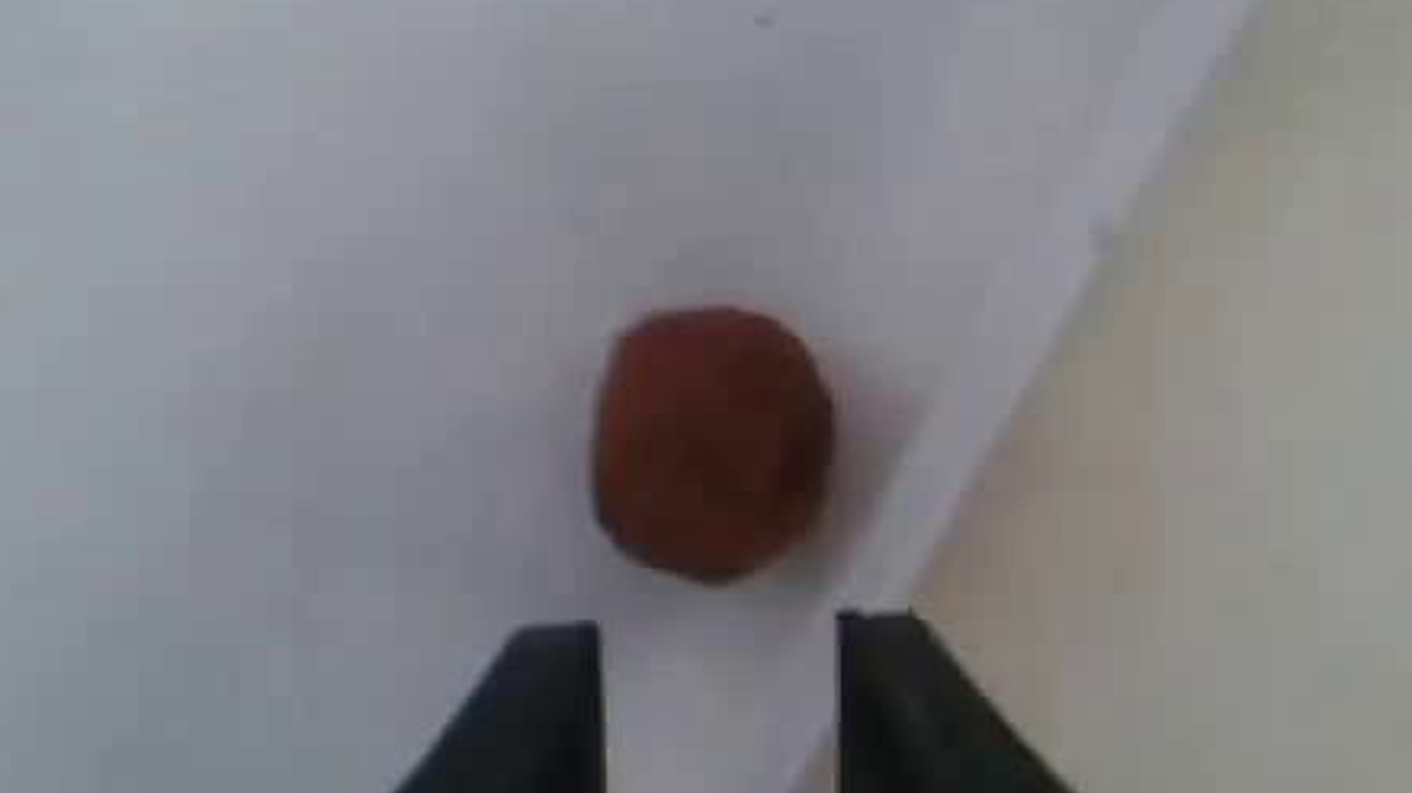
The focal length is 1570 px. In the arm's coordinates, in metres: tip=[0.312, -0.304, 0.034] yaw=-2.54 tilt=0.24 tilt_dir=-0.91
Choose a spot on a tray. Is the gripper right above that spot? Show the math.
Tray: pixel (59, 33)
Spot straight below the gripper: (719, 593)
Gap right in the image ≈ -0.069 m
Gap up in the image ≈ 0.055 m
Image right, in the arm's axes = (cos(yaw), sin(yaw)) = (cos(-2.54), sin(-2.54)) = (-0.824, -0.566)
Image up, in the arm's axes = (-sin(yaw), cos(yaw)) = (0.566, -0.824)
Move = gap right · image right + gap up · image up = -0.069 · (-0.824, -0.566) + 0.055 · (0.566, -0.824) = (0.088, -0.006) m
New position = tip + move = (0.312, -0.304) + (0.088, -0.006) = (0.400, -0.310) m
Distance to move = √(0.088² + (-0.006)²) = 0.088 m
Lined up (within 0.02 m)? 0.088 ≥ 0.02, so no
